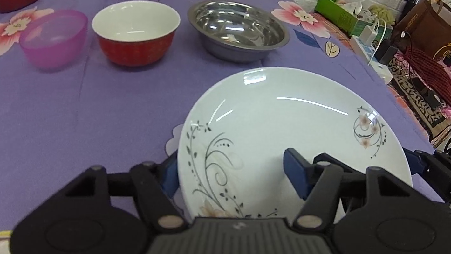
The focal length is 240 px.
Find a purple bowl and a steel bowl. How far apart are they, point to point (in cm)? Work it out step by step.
Purple bowl: at (56, 29), depth ≈ 24.3 cm
Steel bowl: at (240, 33), depth ≈ 34.9 cm
Difference across the image ≈ 25.3 cm
Depth difference = 34.9 - 24.3 = 10.6 cm
Straight-line distance = √(difference across the image² + depth difference²) = √(25.3² + 10.6²) = 27.4 cm
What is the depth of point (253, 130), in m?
0.18
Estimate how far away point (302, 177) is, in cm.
11.5
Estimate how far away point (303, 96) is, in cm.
20.4
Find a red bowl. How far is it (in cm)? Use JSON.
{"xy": [135, 32], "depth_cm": 29.0}
